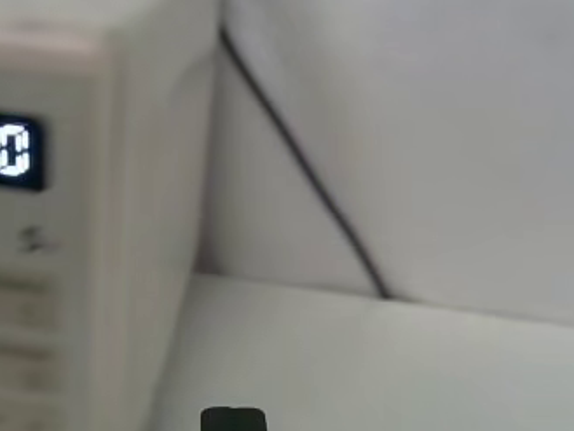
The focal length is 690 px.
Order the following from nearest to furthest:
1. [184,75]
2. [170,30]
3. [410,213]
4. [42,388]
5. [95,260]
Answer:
[95,260], [42,388], [170,30], [184,75], [410,213]

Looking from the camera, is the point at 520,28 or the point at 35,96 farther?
the point at 520,28

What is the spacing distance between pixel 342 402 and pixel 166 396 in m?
0.112

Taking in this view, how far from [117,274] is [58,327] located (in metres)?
0.026

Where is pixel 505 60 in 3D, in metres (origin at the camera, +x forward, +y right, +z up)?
(0.462, 0.140, 0.101)

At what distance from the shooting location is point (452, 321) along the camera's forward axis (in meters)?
0.543

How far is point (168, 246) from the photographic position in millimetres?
359

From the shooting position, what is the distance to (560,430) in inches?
17.80

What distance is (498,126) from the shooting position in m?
0.484

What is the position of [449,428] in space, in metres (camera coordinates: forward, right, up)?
(0.440, 0.098, -0.131)

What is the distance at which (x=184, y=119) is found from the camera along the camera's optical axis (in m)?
0.351

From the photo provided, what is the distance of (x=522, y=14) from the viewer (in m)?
0.449

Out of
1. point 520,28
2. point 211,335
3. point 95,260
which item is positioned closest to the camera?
point 95,260

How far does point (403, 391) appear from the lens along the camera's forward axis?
1.522 ft

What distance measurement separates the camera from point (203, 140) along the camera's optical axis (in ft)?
1.517

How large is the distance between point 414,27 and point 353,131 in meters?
0.082

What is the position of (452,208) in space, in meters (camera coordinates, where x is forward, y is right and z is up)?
(0.517, 0.119, 0.005)

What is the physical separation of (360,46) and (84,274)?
0.307 m

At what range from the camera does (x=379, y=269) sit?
1.800 ft

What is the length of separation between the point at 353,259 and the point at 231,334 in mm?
117

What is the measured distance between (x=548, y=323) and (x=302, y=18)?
0.305m

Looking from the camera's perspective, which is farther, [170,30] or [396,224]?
[396,224]
